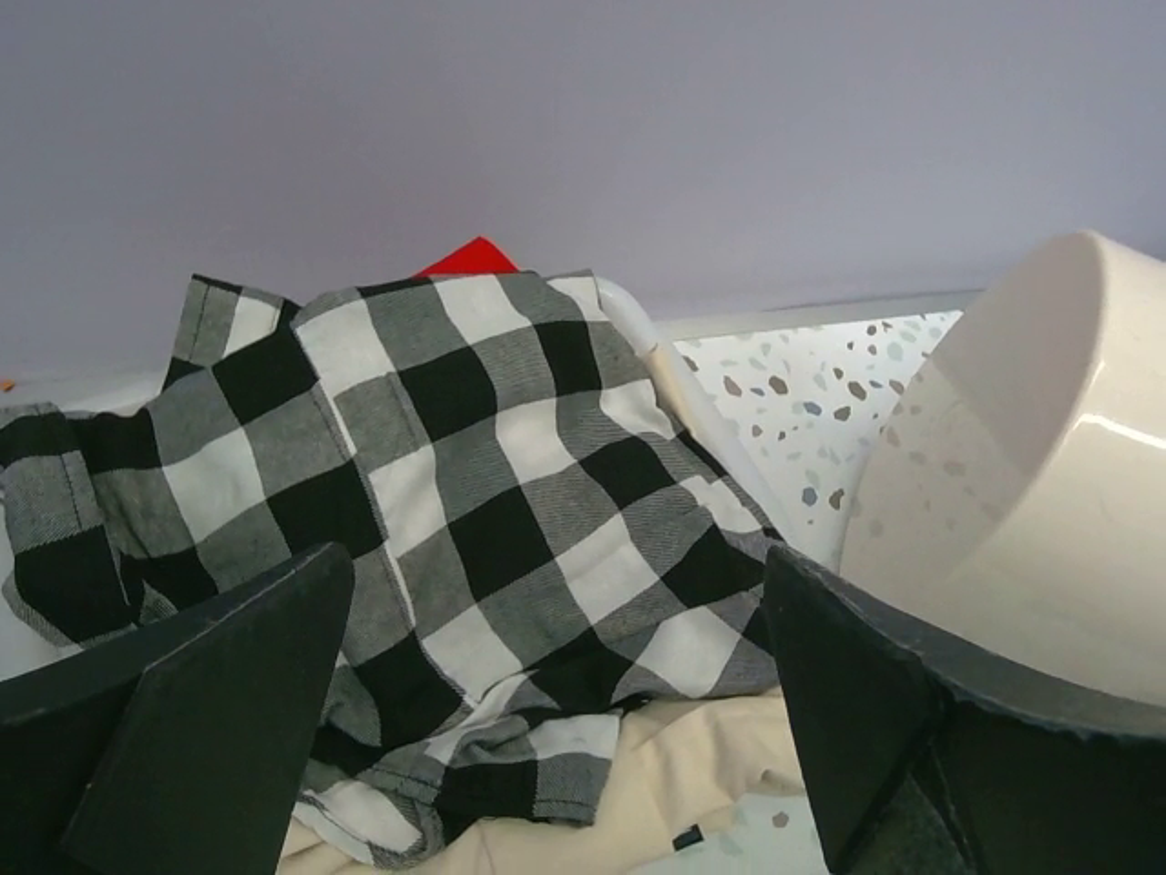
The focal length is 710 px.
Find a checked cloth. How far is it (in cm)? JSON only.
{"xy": [560, 556], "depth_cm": 32.8}
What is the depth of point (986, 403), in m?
0.37
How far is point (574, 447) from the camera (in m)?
0.37
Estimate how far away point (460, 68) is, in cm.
36.6
